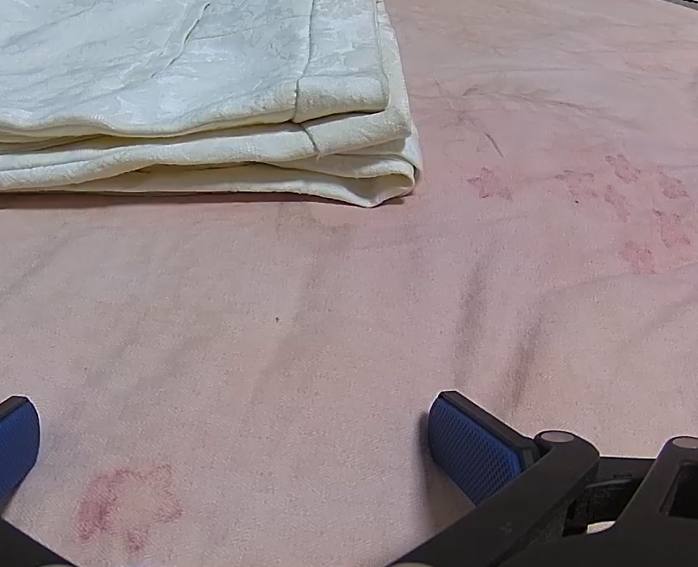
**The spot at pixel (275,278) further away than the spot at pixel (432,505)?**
Yes.

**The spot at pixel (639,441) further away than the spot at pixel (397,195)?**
No.

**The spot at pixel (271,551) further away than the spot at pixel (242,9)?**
No.

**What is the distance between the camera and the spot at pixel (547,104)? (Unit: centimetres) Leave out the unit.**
33

